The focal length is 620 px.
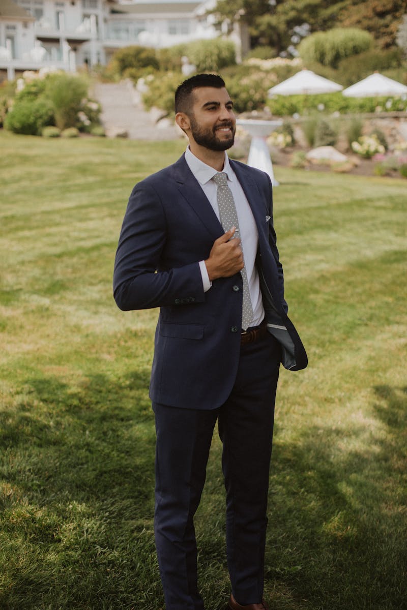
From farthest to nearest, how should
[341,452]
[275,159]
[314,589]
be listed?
[275,159]
[341,452]
[314,589]

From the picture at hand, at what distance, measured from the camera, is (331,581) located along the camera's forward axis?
324 cm

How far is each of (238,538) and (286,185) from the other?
12865mm

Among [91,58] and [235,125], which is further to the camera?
[91,58]

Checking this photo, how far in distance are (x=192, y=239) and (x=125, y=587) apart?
1780 millimetres

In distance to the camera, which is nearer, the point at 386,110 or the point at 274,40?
the point at 386,110

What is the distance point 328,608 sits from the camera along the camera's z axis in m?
3.04

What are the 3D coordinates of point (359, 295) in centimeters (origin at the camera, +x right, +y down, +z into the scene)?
(199, -13, 795)

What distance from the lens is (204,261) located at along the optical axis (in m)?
2.52

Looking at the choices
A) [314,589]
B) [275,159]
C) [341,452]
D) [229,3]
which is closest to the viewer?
[314,589]

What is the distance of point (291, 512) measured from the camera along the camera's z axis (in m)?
3.84

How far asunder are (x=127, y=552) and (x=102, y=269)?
5.66m

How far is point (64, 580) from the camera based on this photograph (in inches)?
122

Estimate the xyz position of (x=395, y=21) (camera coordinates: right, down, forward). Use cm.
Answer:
(1113, -1648, 3612)

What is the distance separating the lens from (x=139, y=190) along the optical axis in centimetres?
252

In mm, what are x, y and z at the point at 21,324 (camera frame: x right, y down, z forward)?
(-1949, 204, 6660)

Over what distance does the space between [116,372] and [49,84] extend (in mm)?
21221

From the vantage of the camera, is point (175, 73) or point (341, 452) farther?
point (175, 73)

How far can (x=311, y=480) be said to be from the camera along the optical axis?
4.18 meters

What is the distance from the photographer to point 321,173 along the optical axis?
17.4 m

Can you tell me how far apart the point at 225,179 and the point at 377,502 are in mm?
2444

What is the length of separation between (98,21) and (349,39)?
33379 mm

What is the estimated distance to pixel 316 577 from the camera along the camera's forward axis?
3.27 m
